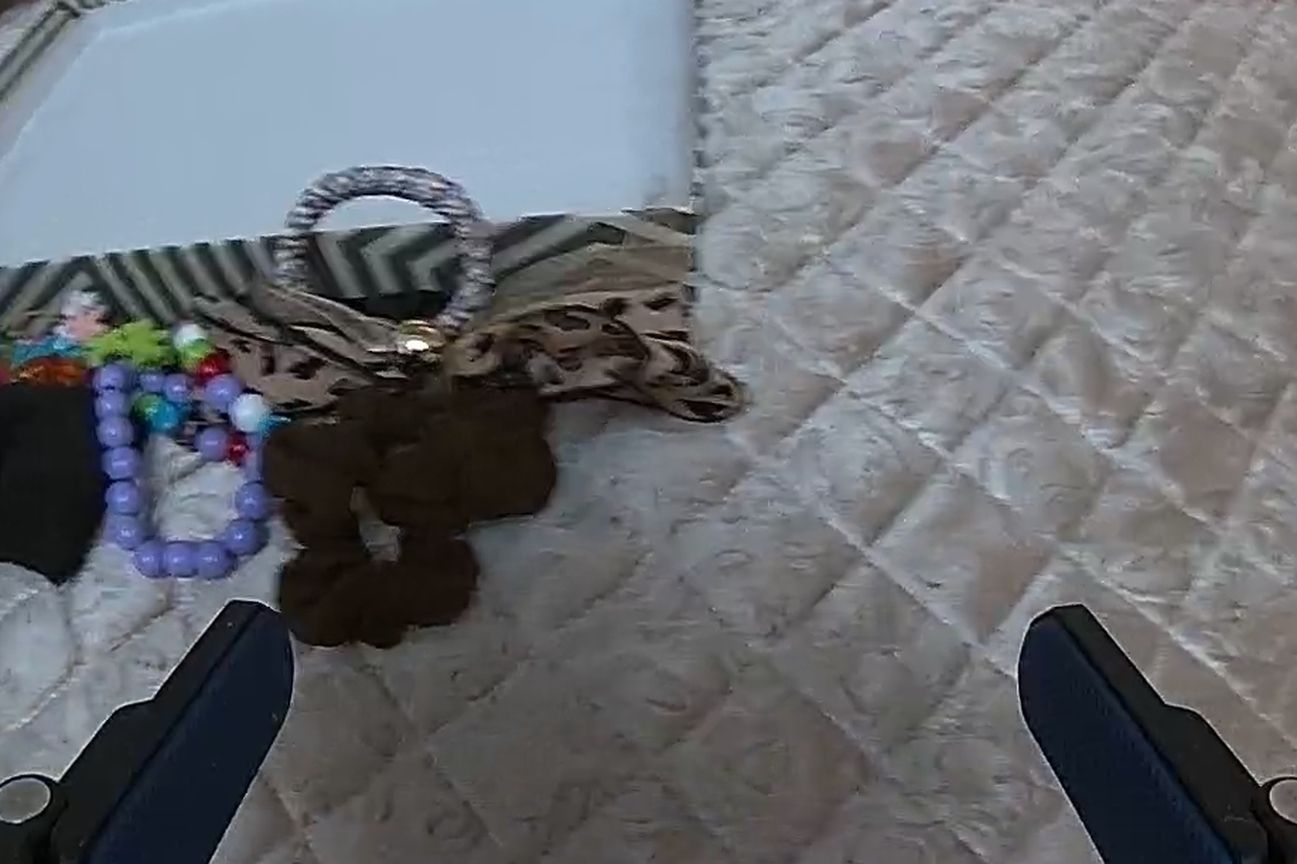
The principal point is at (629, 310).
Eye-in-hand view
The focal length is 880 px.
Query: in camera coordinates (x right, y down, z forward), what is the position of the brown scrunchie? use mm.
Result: (-42, 20, 186)
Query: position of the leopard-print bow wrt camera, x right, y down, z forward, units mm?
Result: (-19, -9, 199)
